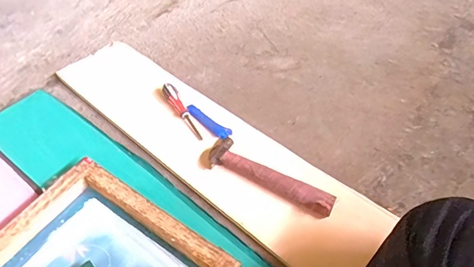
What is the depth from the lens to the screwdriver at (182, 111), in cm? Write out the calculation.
Edges: (165, 83), (199, 140)
Real size across the line of sight ≈ 15.0 cm
Apparent size = √((199 − 165)² + (140 − 83)²) = 66 px
Focal length ≈ 390 px
Depth = focal length × real size / apparent size = 390 × 15.0 / 66 = 88.6 cm
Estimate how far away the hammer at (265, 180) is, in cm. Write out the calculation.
Edges: (212, 148), (333, 208)
Real size across the line of sight ≈ 26.7 cm
Apparent size = √((333 − 212)² + (208 − 148)²) = 135 px
Depth = focal length × real size / apparent size = 390 × 26.7 / 135 = 77.1 cm
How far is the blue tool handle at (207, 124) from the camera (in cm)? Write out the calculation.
Edges: (186, 106), (230, 135)
Real size across the line of sight ≈ 11.8 cm
Apparent size = √((230 − 186)² + (135 − 106)²) = 53 px
Depth = focal length × real size / apparent size = 390 × 11.8 / 53 = 86.8 cm
